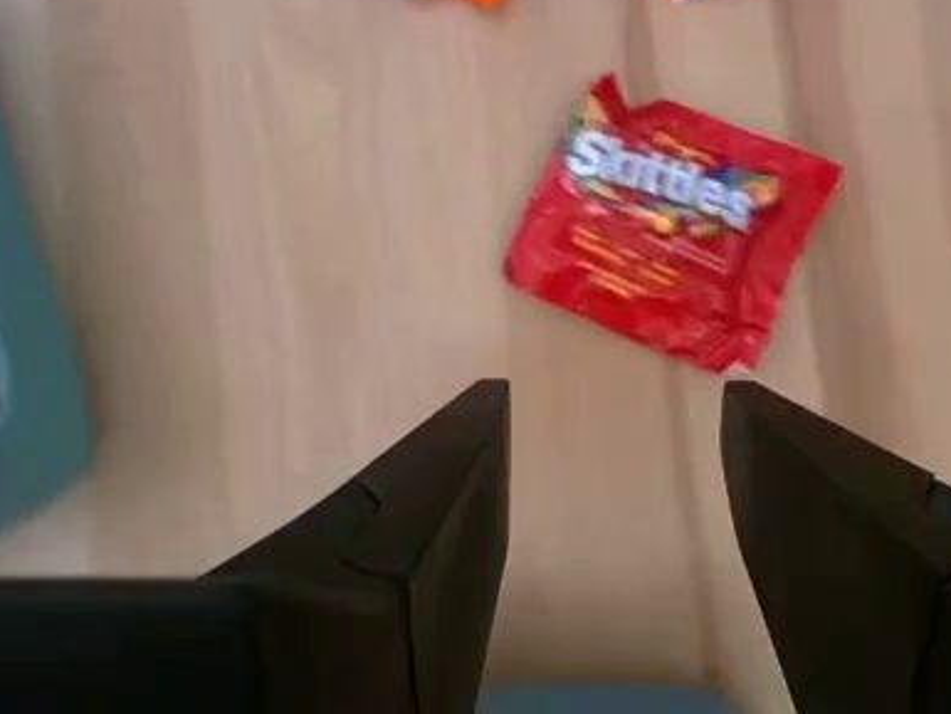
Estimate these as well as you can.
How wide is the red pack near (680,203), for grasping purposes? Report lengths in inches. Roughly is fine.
Probably around 3 in.
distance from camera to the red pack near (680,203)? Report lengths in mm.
Maybe 242 mm.
